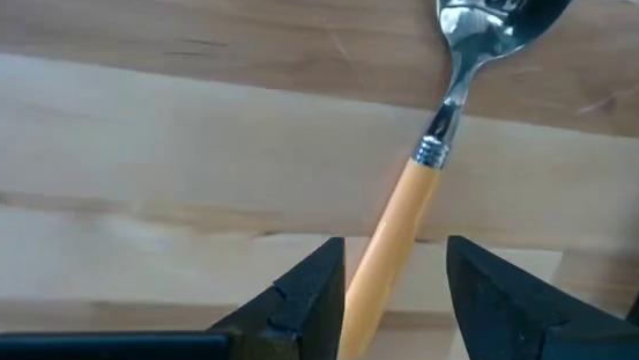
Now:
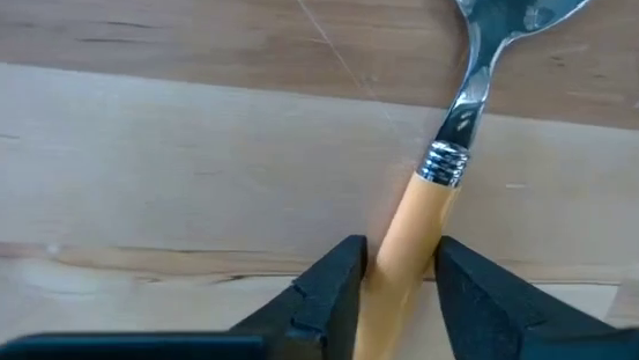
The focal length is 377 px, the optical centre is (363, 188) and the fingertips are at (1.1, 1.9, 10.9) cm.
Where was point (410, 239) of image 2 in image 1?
[406, 208]
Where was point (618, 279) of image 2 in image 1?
[563, 246]
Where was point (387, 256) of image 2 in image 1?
[387, 222]
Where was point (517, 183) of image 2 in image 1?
[486, 168]
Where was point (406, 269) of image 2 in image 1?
[401, 234]
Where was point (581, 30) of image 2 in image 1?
[535, 56]
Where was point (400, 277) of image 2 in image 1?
[396, 240]
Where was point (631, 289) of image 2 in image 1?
[573, 255]
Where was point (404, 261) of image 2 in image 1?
[400, 227]
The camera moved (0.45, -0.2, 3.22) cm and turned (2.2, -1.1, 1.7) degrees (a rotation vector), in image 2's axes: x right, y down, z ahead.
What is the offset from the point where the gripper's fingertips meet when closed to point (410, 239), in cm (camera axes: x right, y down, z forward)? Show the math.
In image 1: (406, 208)
Lens distortion: small
Without the rotation = (406, 208) rotated by (-2.2, 1.1, -1.7) degrees = (414, 221)
Shift in y = 221 - 239 = -18 px
Pixels from centre = 221 - 188 = 33 px
Depth = (focal length × move down - pixels from centre × move ahead) / shift = (377 × (-0.2) - 33 × 3.22) / (-18) = (-75.4 - 106.26) / (-18) = -181.66 / (-18) = 10.1 cm
Right of the camera = (x - centre x) × depth / focal length = (410 - 363) × 10.1 / 377 = 1.3 cm
Down from the camera = (y - centre y) × depth / focal length = (239 - 188) × 10.1 / 377 = 1.4 cm
From the fingertips = (right, down, depth) - fingertips = (1.3, 1.4, 10.1) - (1.1, 1.9, 10.9) = (0.2, -0.5, -0.8) cm
If I closed now, would that point be between the fingertips? yes
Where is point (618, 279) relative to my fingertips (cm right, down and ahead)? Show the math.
In image 1: (563, 246)
Lens distortion: small
Without the rotation = (563, 246) rotated by (-2.2, 1.1, -1.7) degrees = (576, 255)
Shift in x = 576 - 618 = -42 px
Pixels from centre = 576 - 363 = 213 px
Depth = (focal length × move right - pixels from centre × move ahead) / shift = (377 × 0.45 - 213 × 3.22) / (-42) = (169.65 - 685.86) / (-42) = -516.21 / (-42) = 12.3 cm
Right of the camera = (x - centre x) × depth / focal length = (618 - 363) × 12.3 / 377 = 8.3 cm
Down from the camera = (y - centre y) × depth / focal length = (279 - 188) × 12.3 / 377 = 3.0 cm
From the fingertips = (right, down, depth) - fingertips = (8.3, 3.0, 12.3) - (1.1, 1.9, 10.9) = (7.2, 1.1, 1.4) cm
If I closed now, would that point be between the fingertips? no
